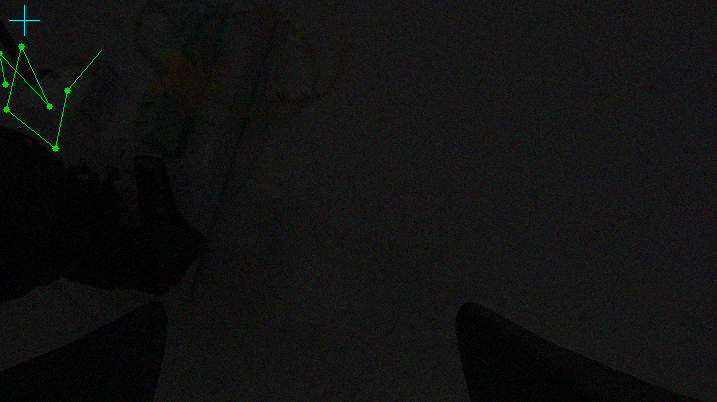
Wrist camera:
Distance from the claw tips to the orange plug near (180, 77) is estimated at 13.0 inches.
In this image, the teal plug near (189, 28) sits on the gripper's left.
